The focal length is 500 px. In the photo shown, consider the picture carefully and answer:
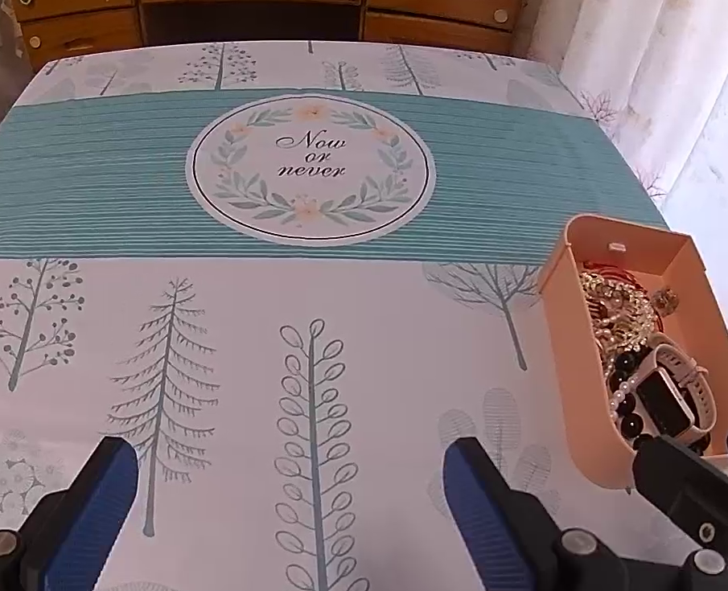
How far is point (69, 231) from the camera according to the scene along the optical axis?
1.057 ft

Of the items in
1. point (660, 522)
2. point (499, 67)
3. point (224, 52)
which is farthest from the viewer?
point (499, 67)

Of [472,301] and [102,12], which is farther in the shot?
[102,12]

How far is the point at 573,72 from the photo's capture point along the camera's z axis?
2.446 ft

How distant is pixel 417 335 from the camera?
30.4 cm

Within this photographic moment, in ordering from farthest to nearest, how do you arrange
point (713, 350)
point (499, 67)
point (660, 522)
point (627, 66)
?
point (627, 66) → point (499, 67) → point (713, 350) → point (660, 522)

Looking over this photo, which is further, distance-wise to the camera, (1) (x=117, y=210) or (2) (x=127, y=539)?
(1) (x=117, y=210)

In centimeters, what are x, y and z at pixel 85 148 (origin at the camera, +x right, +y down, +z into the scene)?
(-24.9, -13.8, 38.5)

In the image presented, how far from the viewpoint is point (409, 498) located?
241mm

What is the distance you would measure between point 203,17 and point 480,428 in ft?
3.424

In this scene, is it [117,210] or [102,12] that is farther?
[102,12]

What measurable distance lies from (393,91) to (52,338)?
1.310 feet

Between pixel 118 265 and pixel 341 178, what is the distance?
0.603 ft

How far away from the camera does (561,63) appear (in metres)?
0.775

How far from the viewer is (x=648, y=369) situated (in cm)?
26.4

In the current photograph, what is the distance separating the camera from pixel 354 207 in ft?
1.207

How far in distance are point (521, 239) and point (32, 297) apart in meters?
0.362

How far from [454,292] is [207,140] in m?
0.249

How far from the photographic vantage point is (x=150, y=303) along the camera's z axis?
0.962 ft

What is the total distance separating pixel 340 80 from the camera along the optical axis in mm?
490

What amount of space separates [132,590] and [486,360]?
0.239 metres

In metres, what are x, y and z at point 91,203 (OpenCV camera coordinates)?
(-0.212, -0.074, 0.342)

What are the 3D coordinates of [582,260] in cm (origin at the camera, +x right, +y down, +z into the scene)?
(17.0, -2.7, 35.5)
